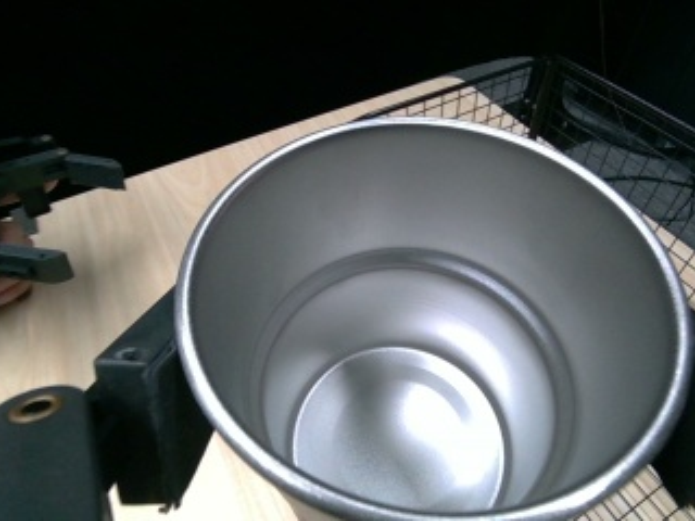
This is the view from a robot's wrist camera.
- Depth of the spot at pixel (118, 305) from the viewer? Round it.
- 0.40 meters
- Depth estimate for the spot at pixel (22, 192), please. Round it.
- 0.35 meters
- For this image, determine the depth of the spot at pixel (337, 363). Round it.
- 0.13 meters
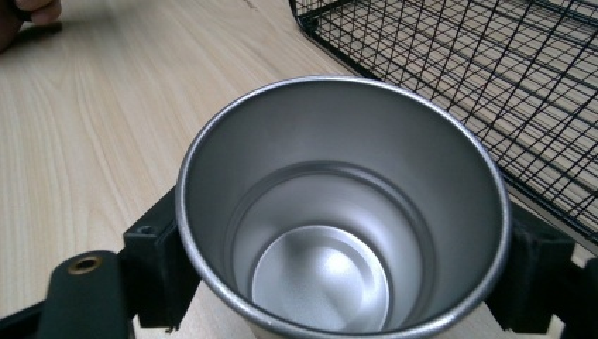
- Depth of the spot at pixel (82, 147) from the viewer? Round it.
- 0.21 meters
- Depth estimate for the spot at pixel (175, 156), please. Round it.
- 0.20 meters
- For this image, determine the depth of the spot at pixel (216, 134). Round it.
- 0.08 meters
